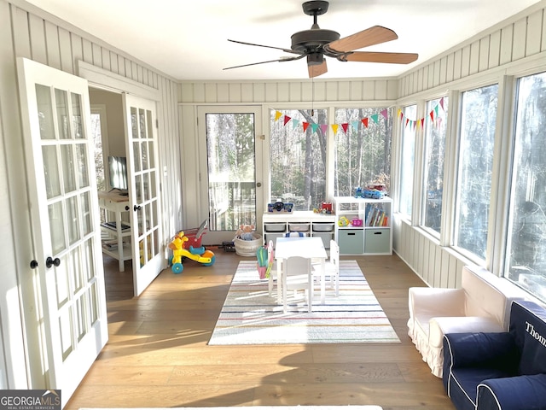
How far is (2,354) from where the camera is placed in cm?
211

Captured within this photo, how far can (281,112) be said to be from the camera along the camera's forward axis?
5.99 metres

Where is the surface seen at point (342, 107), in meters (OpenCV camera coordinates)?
(1.03, -1.44, 5.87)

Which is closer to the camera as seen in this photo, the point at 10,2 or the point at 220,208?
the point at 10,2

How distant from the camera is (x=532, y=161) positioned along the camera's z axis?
2.80m

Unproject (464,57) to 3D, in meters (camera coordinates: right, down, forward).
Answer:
(1.77, -1.36, 3.66)

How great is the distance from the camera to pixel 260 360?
303 centimetres

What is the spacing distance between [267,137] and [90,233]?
3470mm

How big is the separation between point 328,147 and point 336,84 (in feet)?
3.02

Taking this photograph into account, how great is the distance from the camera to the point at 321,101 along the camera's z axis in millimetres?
5859

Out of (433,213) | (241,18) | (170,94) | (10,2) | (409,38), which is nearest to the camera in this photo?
(10,2)

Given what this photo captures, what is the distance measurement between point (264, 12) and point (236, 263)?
3.48 m

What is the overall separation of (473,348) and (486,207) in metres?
1.44

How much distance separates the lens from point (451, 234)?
406 centimetres

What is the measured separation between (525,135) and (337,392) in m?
2.26

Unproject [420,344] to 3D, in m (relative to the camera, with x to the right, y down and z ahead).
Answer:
(1.12, 1.07, 3.03)

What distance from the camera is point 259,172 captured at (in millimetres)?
6062

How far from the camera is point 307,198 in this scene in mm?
6145

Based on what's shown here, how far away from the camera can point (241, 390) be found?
8.76ft

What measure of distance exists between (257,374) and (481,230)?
2.28 meters

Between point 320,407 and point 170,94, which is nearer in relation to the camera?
point 320,407

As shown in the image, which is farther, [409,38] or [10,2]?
[409,38]

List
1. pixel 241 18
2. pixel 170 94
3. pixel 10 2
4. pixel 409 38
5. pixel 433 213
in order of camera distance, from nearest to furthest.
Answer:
pixel 10 2, pixel 241 18, pixel 409 38, pixel 433 213, pixel 170 94
